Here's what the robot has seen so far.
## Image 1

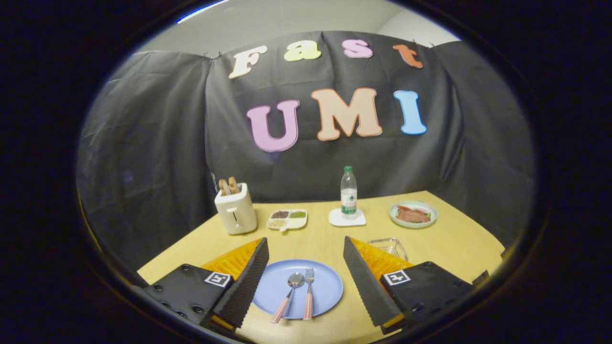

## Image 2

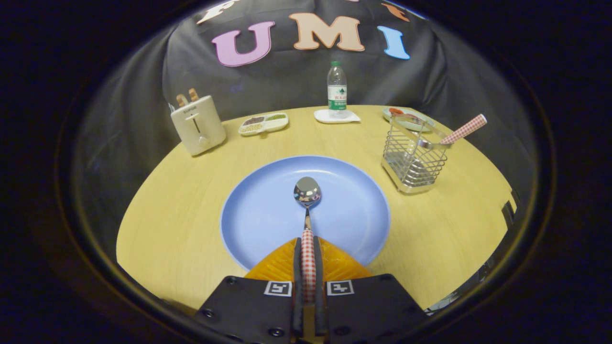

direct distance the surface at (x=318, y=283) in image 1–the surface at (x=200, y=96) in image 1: 49.4 inches
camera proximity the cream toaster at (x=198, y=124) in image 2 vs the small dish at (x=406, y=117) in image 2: The small dish
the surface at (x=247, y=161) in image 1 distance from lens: 32.3 inches
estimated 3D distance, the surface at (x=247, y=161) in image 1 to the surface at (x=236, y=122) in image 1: 10.5 inches
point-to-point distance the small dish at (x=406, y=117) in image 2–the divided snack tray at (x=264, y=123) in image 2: 15.7 inches
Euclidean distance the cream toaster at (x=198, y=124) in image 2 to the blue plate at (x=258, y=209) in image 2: 12.9 inches
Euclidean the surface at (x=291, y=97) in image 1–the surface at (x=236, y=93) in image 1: 13.7 inches
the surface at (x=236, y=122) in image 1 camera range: 30.1 inches
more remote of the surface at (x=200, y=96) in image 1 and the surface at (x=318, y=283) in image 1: The surface at (x=200, y=96) in image 1
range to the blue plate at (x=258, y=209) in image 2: 8.1 inches
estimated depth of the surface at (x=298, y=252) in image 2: 4.5 inches
